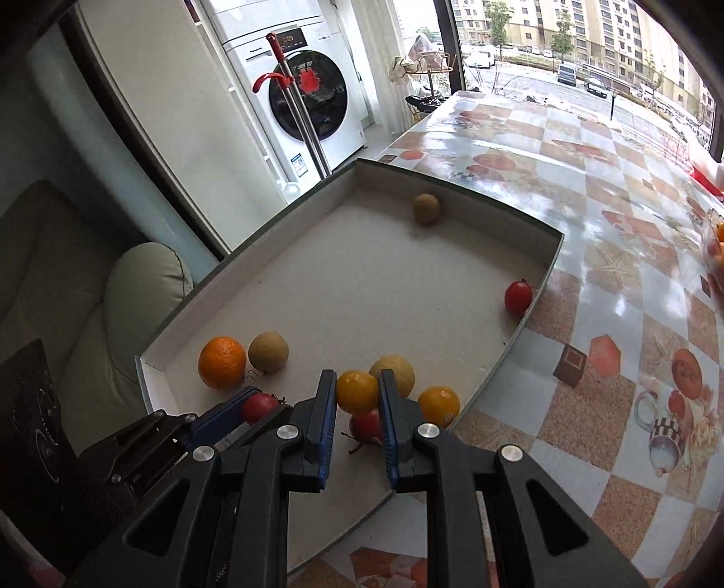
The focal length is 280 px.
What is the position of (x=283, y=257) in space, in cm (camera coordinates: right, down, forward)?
(-6.4, -4.7, 24.6)

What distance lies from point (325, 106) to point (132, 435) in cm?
146.2

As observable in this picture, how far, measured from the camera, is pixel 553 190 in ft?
0.71

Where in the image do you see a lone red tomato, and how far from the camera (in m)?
(518, 296), 0.153 m

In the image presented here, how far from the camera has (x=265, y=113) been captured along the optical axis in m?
0.89

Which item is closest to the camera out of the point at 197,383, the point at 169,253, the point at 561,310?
the point at 561,310

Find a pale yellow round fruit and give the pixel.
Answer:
[398,373]

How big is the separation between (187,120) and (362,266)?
66.4 centimetres

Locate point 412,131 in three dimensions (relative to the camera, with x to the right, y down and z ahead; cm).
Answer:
(8.5, -26.1, 34.3)

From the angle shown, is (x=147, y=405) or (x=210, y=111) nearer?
(x=147, y=405)

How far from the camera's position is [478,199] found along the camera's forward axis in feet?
0.62

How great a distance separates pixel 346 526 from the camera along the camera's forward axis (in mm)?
120

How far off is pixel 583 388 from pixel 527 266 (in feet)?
0.32

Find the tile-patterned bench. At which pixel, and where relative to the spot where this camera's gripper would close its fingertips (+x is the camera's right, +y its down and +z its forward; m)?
(588, 235), offset (0.210, -0.103, 0.048)

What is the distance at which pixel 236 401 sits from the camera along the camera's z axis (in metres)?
0.15

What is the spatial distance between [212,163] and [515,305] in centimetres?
76.4

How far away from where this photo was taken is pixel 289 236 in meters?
0.25

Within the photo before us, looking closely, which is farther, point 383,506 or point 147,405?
point 147,405

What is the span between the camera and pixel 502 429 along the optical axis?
5.13 inches

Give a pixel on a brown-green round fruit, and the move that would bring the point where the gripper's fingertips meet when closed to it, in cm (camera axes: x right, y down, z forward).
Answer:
[426,208], offset (5.8, -11.9, 8.2)

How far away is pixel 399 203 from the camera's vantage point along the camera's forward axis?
0.25 m
